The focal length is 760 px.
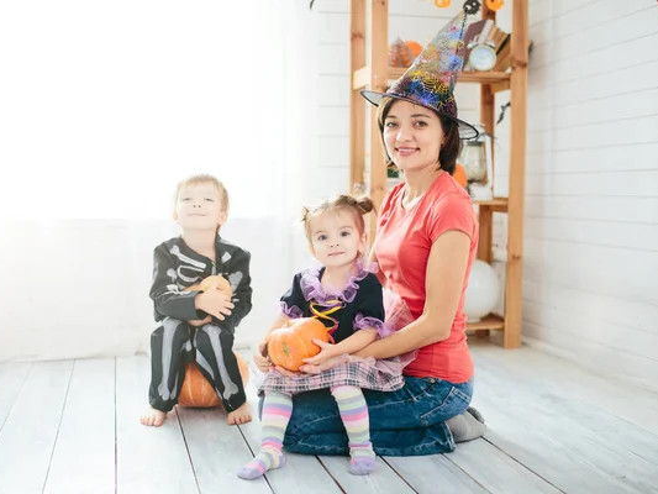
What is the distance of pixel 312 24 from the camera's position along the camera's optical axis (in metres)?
3.44

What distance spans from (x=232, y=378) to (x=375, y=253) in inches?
24.3

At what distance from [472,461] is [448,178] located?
2.64 feet

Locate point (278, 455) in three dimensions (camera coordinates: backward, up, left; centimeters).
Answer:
(-204, -56, 14)

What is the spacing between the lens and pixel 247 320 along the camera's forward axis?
3568 mm

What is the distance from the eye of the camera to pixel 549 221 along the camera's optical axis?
3461mm

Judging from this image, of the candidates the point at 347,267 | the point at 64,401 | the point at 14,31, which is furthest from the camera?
the point at 14,31

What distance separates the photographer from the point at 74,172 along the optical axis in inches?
129

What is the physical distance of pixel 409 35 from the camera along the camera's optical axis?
3783mm

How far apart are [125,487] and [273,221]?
5.78 feet

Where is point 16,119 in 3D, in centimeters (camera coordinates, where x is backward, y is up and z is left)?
(-320, 54, 133)

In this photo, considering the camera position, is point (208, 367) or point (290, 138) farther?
point (290, 138)

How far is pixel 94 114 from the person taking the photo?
10.7ft

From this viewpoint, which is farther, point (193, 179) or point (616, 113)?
point (616, 113)

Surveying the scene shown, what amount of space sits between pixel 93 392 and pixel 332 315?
3.75 feet

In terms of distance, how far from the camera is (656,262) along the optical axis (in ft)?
9.32

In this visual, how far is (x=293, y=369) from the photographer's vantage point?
2077 mm

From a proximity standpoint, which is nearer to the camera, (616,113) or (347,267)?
(347,267)

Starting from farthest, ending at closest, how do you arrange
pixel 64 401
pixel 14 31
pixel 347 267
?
1. pixel 14 31
2. pixel 64 401
3. pixel 347 267

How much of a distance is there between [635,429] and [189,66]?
2.31 metres

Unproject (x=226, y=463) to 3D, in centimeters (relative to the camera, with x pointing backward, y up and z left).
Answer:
(-208, -60, 28)

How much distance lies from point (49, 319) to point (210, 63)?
1341 mm

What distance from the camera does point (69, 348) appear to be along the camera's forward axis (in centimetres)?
332
